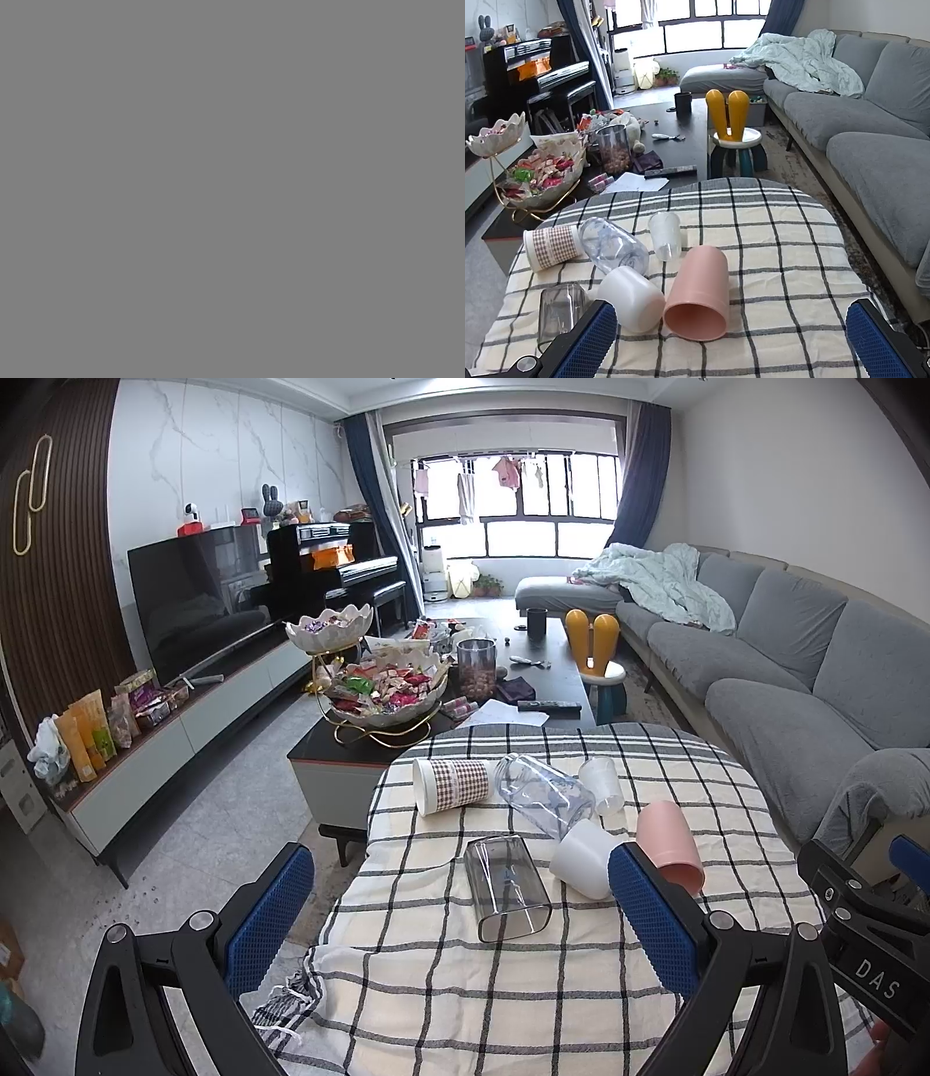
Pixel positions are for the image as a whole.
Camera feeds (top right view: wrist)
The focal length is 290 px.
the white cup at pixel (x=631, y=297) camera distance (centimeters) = 30.8
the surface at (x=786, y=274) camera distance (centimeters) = 38.2
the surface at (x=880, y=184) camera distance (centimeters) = 74.9
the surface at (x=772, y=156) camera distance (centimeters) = 183.8
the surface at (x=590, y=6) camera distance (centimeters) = 336.0
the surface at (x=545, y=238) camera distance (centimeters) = 41.5
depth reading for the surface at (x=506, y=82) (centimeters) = 195.2
